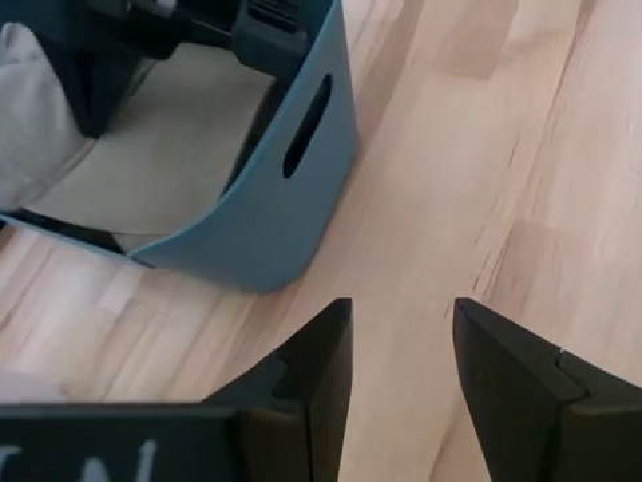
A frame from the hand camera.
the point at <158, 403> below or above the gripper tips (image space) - Below.
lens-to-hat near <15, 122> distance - 23 centimetres.
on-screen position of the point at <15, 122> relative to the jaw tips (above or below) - Above.
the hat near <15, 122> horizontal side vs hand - Left.
